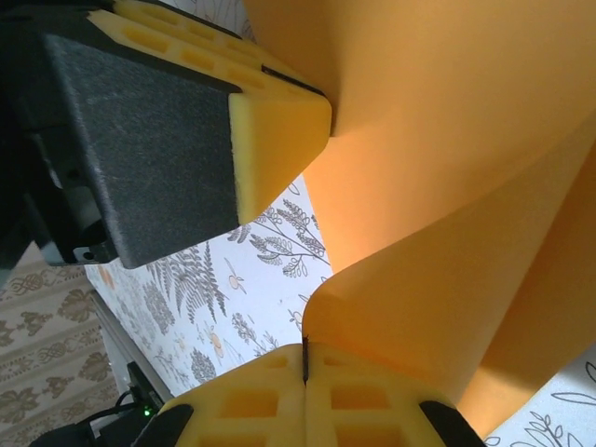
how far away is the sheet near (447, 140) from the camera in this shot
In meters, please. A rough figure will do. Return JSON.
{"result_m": 0.09}
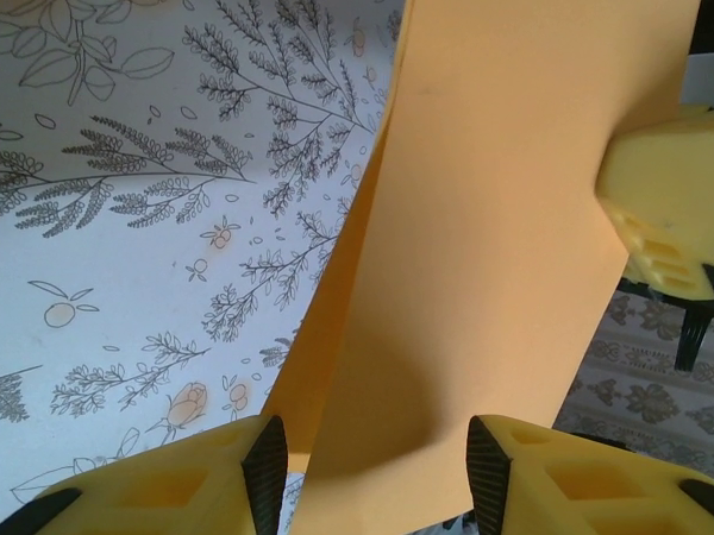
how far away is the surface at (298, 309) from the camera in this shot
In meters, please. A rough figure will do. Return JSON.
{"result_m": 0.24}
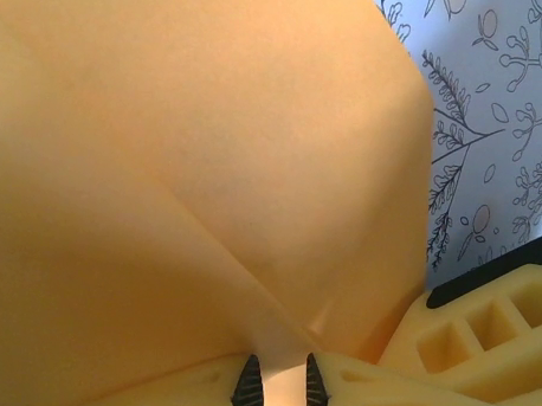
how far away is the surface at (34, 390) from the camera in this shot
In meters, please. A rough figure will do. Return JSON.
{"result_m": 0.07}
